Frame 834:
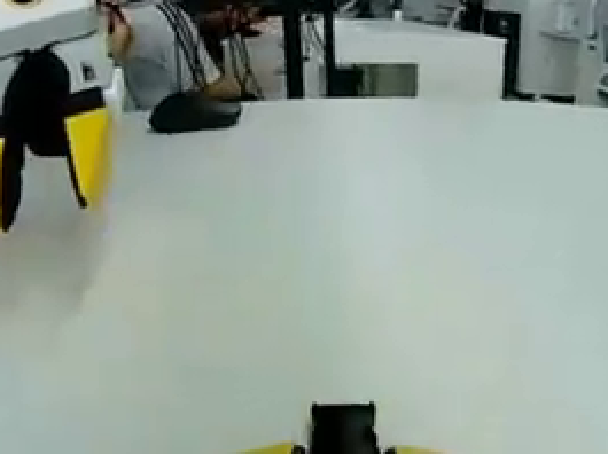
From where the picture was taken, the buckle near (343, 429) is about 13.4 cm away.
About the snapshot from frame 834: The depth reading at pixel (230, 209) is 30.2 cm.
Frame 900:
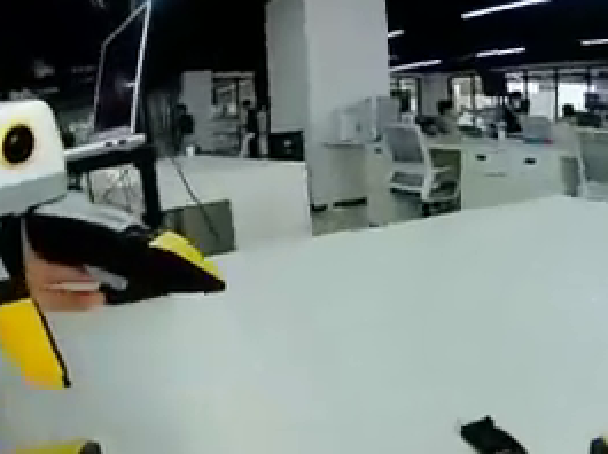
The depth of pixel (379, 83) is 520.7 cm.
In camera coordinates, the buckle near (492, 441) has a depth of 24.2 cm.
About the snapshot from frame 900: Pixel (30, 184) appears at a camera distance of 26.4 cm.
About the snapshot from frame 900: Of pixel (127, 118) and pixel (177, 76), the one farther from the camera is pixel (177, 76).
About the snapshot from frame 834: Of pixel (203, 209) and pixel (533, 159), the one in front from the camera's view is pixel (203, 209).
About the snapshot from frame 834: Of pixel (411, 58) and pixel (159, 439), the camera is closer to pixel (159, 439).
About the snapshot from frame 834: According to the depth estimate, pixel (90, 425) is 14.5 cm from the camera.
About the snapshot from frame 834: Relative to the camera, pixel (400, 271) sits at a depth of 22.4 cm.
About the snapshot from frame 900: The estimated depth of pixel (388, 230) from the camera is 80.7 cm.
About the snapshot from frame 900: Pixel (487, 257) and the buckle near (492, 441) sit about 39.2 cm from each other.
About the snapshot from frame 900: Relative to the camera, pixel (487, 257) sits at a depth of 60.0 cm.
